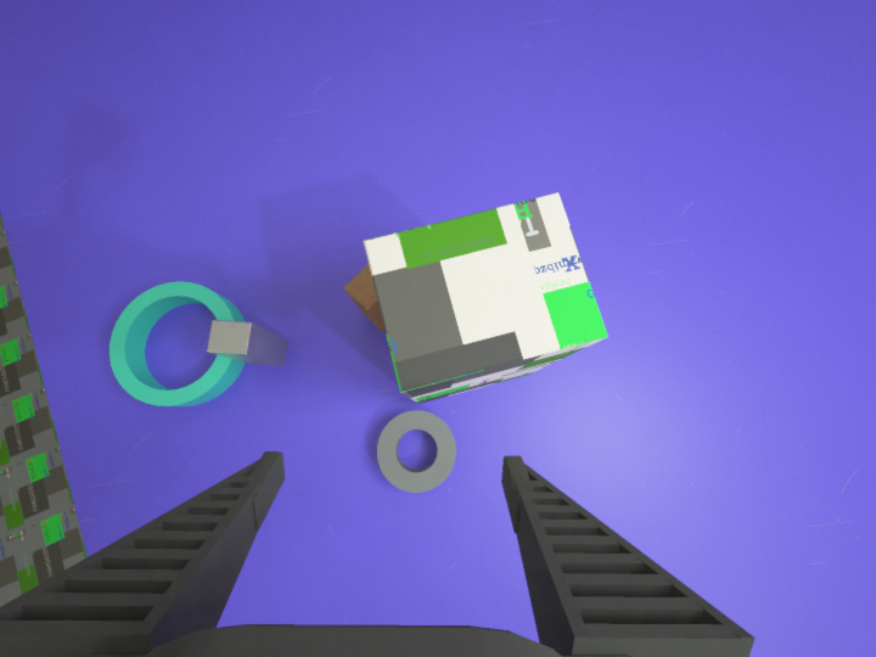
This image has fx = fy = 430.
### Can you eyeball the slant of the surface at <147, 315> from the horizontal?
89 degrees

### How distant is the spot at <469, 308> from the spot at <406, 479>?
19 cm

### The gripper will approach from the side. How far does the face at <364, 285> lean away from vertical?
90 degrees

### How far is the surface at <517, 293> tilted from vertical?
90 degrees

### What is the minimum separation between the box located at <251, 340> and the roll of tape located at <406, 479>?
10 cm

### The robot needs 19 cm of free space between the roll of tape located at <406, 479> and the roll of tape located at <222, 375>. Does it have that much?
No

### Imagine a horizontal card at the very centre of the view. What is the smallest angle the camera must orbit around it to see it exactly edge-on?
79 degrees

